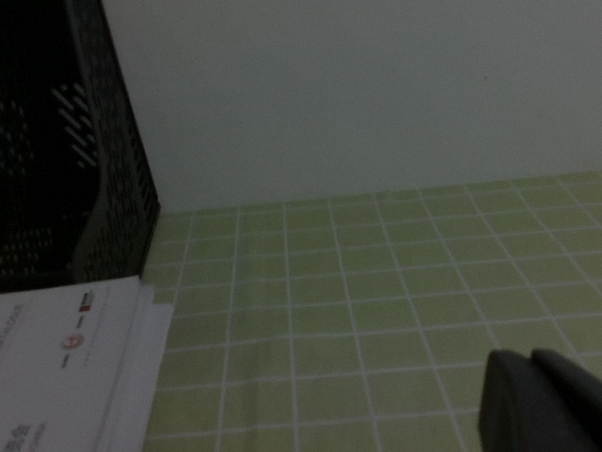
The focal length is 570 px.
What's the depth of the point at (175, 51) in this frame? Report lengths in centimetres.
49 cm
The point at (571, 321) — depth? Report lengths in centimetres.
40 cm
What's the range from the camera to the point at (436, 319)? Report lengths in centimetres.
41 cm
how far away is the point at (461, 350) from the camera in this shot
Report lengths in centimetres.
39 cm
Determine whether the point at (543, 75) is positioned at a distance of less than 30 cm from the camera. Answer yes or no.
no
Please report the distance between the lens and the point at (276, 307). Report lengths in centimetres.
44 cm
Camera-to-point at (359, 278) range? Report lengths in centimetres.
46 cm
